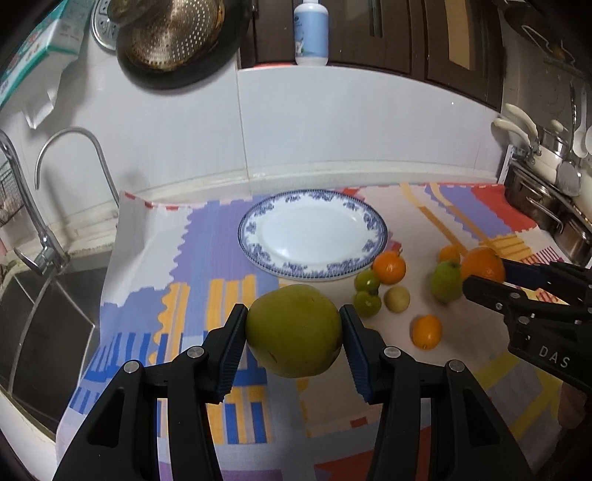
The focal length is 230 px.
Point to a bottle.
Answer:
[310, 33]

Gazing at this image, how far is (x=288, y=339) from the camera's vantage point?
0.294 feet

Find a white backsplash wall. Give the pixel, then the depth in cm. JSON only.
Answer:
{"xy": [333, 122], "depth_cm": 35.5}

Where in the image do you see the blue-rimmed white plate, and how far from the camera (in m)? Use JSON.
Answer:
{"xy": [258, 229], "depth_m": 0.335}

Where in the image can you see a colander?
(170, 33)

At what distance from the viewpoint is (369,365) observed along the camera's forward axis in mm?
67

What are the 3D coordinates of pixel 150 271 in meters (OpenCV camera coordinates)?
(-0.211, 0.030, 0.287)

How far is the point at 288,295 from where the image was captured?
4.14 inches

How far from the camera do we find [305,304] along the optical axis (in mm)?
100

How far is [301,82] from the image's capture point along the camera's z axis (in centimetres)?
30.0

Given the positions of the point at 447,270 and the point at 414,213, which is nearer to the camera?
the point at 447,270

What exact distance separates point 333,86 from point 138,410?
438mm

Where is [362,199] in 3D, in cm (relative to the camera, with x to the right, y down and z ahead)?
(13.0, -9.7, 40.8)

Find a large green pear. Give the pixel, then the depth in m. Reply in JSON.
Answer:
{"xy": [293, 331], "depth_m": 0.091}

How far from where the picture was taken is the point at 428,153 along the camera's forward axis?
0.41 m

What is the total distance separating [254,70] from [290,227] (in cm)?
26.9

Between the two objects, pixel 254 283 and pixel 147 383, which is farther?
pixel 254 283

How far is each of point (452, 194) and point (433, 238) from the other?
0.22 metres

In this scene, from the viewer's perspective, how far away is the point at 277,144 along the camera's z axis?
0.37m

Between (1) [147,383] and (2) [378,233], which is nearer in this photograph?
(1) [147,383]

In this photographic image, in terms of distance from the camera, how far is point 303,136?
0.37 m

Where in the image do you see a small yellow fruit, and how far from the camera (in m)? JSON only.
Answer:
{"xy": [397, 300], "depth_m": 0.214}

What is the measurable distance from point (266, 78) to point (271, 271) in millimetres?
305
